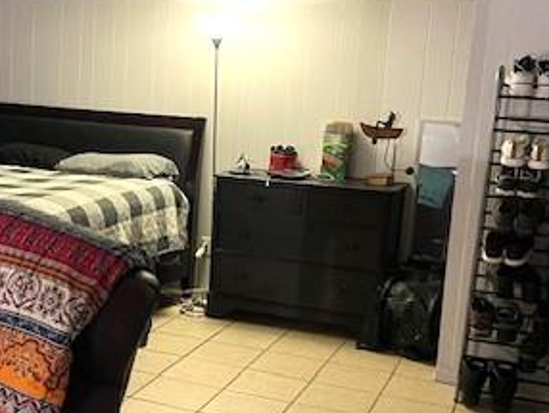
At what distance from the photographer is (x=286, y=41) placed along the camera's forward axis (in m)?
5.79

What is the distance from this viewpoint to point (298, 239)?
5.35 metres

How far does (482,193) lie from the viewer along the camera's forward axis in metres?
4.45

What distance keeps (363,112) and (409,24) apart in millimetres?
580

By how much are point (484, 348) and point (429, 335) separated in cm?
39

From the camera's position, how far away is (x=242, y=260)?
5461 mm

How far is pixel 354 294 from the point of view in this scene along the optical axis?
5.26m

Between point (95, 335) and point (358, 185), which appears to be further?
point (358, 185)

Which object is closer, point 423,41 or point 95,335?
point 95,335

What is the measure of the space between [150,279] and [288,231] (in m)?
3.16

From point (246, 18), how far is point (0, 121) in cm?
194

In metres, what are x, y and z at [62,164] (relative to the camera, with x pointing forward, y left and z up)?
(5.77, 1.37, 0.28)

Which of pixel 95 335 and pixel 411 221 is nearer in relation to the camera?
pixel 95 335

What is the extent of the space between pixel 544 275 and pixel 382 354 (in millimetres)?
1046

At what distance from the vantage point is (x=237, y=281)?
5.48 metres

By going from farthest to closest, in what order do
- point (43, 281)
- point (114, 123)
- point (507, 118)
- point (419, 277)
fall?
point (114, 123)
point (419, 277)
point (507, 118)
point (43, 281)

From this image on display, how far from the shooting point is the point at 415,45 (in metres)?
5.54

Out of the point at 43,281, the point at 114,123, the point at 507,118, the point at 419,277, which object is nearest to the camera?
the point at 43,281

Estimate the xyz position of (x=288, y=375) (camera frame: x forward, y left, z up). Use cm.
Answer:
(460, -7, -85)

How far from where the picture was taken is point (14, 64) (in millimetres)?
6385

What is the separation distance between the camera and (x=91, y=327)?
211cm

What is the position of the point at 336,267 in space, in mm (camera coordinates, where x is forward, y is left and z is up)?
(5281, -347, -351)

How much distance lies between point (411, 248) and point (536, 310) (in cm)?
140
